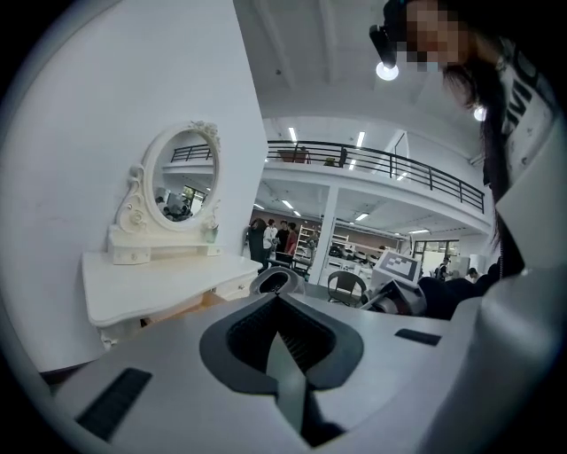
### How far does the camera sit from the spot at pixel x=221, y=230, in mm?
1059 millimetres or so.

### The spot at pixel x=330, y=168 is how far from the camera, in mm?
Depth: 2897 millimetres.

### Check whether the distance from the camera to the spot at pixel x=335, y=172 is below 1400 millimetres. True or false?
false

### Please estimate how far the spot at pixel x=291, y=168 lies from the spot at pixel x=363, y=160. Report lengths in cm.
I get 210 centimetres.

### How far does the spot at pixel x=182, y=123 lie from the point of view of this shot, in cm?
I'd say 51 centimetres.

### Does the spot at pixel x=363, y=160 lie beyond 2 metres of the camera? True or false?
true

